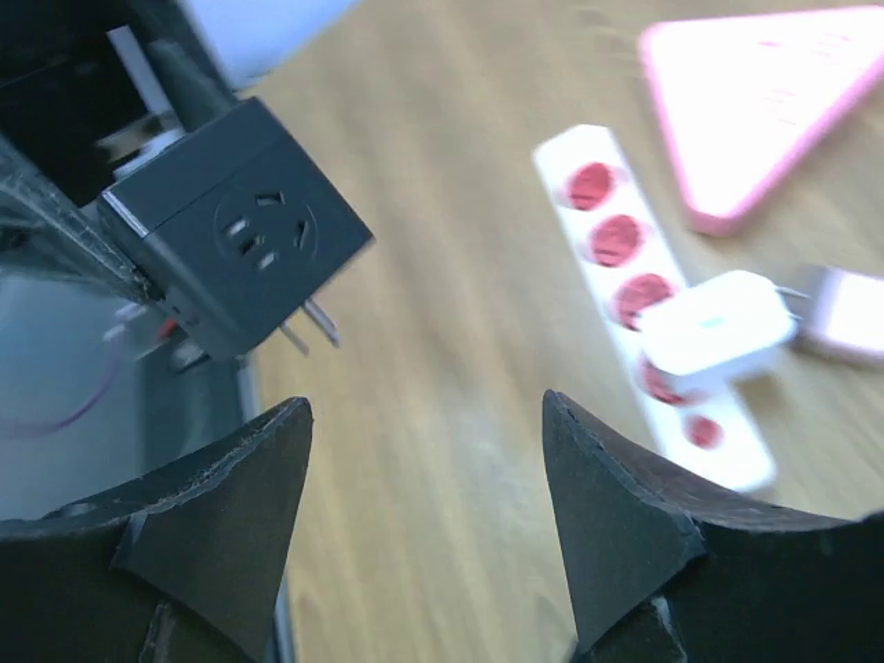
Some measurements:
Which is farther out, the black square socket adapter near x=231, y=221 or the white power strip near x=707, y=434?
The white power strip.
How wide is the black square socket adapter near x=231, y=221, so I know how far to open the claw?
About 2.4in.
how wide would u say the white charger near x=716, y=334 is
About 2.3in.
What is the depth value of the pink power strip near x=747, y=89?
About 12.5in.
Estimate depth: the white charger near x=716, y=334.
About 9.3in.
